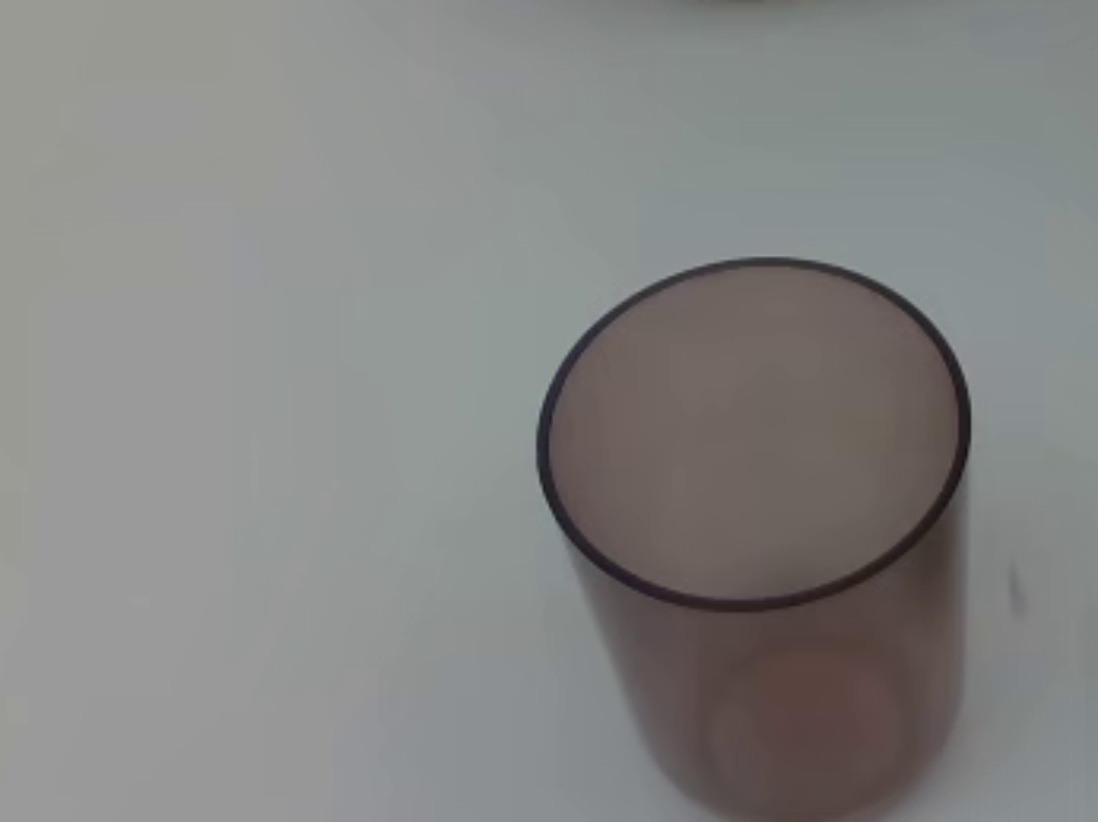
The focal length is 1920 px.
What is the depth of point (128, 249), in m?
0.48
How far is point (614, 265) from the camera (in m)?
0.47
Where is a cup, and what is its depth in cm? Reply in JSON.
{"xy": [753, 433], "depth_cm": 37.3}
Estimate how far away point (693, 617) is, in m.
0.30
